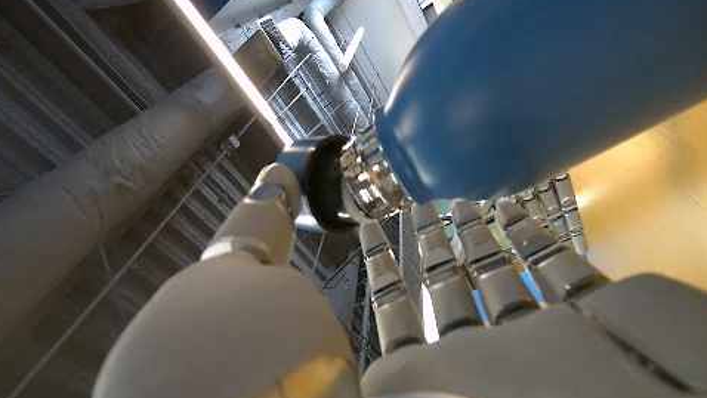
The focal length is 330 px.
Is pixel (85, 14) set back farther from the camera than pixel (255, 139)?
No
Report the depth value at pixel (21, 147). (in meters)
2.4 m
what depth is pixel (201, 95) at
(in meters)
2.9 m
